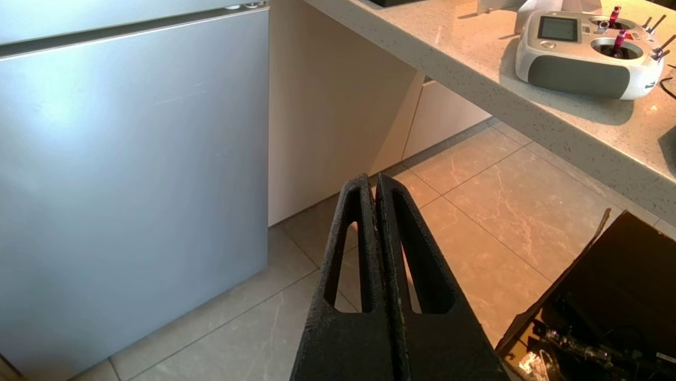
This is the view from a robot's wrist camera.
Checking: how far is the floor tiles at (x=491, y=206) from my camera right now in centimeters? Tell me briefly.

The depth is 157.4 cm.

Estimate how far from the lens the white remote controller is. Answer in centimeters. Tell me briefly.

It's about 48.2 cm away.

Point (x=34, y=253) is how far from the camera in centimeters? Tell me briefly.

That's 71.1 cm.

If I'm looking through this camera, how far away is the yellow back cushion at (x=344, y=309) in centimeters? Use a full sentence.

This image doesn't seem to have a yellow back cushion in it.

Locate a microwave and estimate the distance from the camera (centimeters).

This photo doesn't show any microwave.

what depth is point (x=598, y=267) at
Answer in centimeters. Tell me briefly.

It's 114.2 cm away.

Locate the counter and estimate the distance from the camera (centimeters).

(x=503, y=84), 50.5 cm

